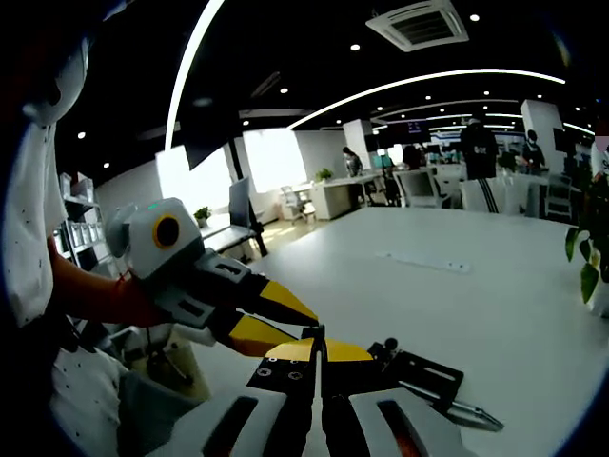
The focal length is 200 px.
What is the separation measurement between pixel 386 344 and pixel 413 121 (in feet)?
10.43

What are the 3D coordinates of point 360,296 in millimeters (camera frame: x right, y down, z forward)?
(109, 125, 457)

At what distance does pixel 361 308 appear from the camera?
41.5 centimetres

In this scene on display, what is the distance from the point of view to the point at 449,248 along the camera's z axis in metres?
0.54

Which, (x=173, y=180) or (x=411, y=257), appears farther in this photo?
(x=173, y=180)

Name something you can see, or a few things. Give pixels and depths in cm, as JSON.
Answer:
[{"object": "vise", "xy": [419, 369], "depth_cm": 21.2}]

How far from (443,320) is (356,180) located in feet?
12.18

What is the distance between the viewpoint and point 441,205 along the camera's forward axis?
175.0 cm

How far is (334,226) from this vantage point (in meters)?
1.05

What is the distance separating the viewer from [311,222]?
4.31m

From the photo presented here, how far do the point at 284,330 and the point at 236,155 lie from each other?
0.88 m

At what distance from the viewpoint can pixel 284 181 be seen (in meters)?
4.99

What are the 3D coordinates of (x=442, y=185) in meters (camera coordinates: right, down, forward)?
(1.673, -0.761, 2.181)

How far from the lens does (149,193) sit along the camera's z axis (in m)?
2.95

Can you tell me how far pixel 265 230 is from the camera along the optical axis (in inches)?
176.42

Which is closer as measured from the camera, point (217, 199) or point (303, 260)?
point (303, 260)

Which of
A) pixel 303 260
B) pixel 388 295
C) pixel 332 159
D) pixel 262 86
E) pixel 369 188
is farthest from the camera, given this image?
pixel 332 159

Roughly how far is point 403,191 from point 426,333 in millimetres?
2033
